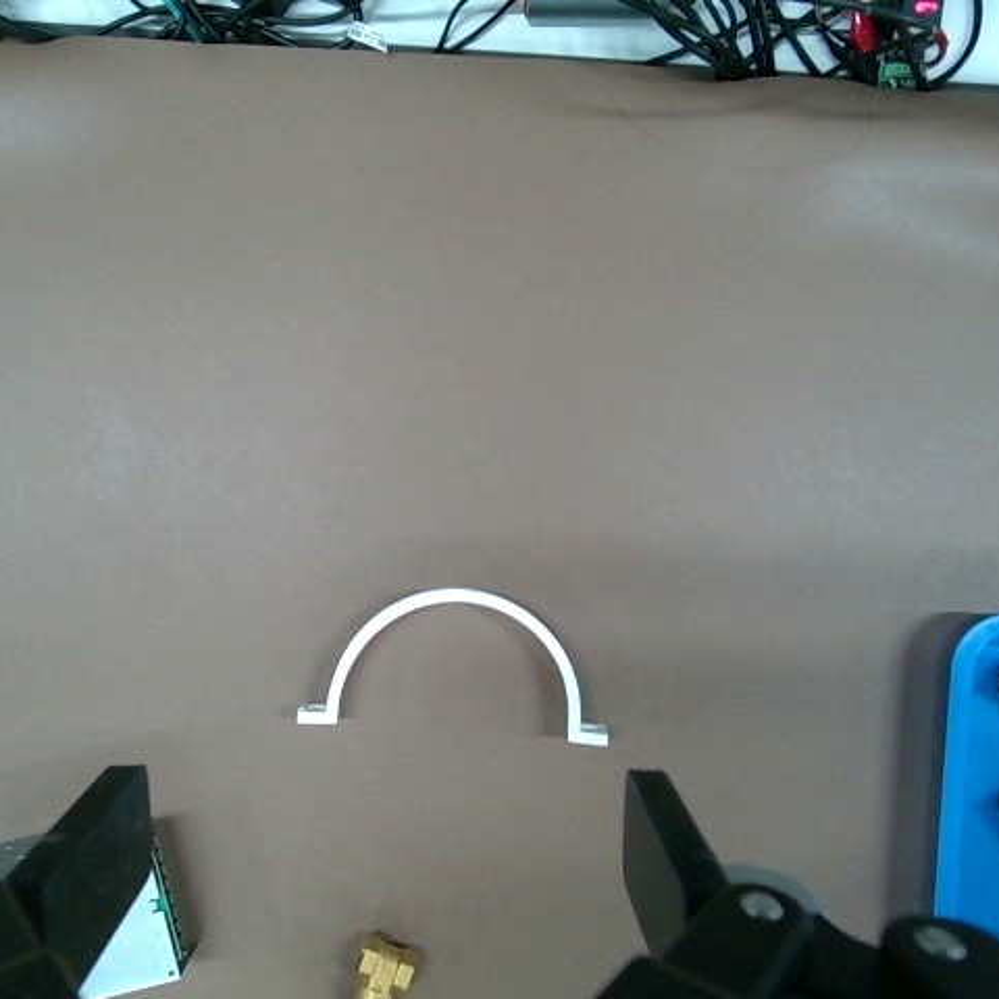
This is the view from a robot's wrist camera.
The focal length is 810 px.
> Which way must you shift to be aligned with the white curved clamp located at (585, 733): left or right?
right
> How far must the jaws travel forward to reach the level of the white curved clamp located at (585, 733)?
about 13.3 inches
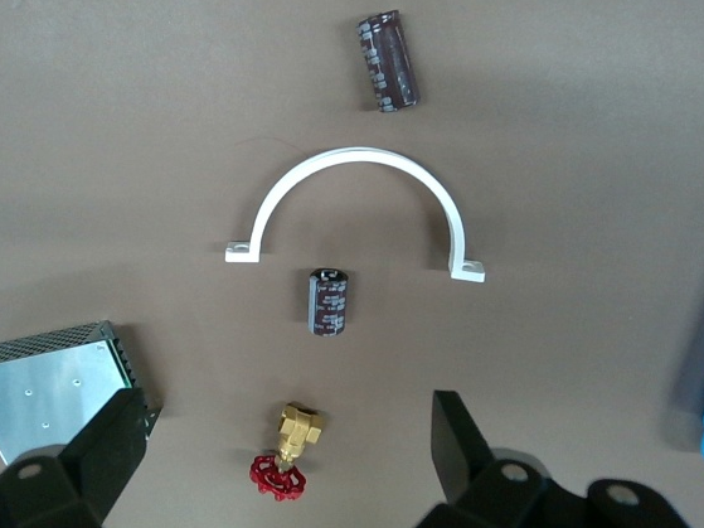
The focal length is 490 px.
> Which way must you shift to be aligned with the white curved clamp located at (241, 251): left or right?
left
> How far must the jaws travel forward to reach the level of the white curved clamp located at (241, 251)?
about 8.1 inches
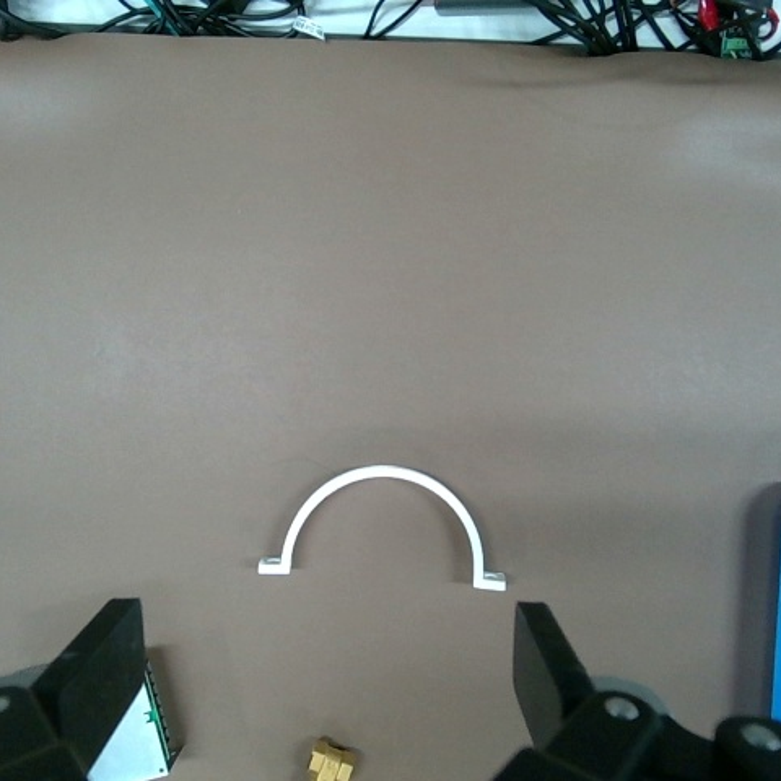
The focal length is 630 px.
> Which way must you shift to be aligned with the white curved clamp located at (274, 565): left or right?
left
> How far must the jaws travel forward to reach the level of the white curved clamp located at (274, 565)?
about 13.0 inches
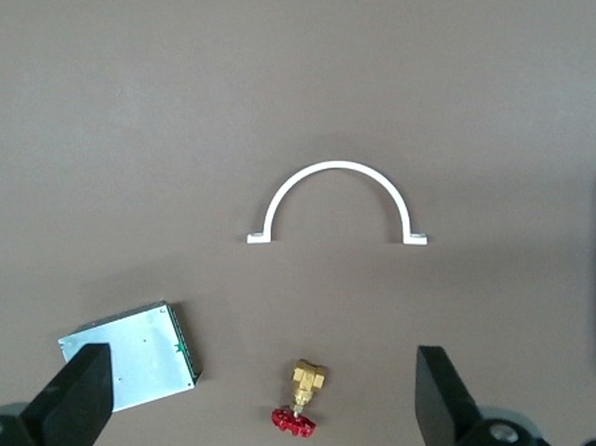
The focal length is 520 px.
> Which way must you shift to be aligned with the white curved clamp located at (258, 238): left or right?
left
> How far must the jaws travel forward to reach the level of the white curved clamp located at (258, 238)?
about 16.0 inches
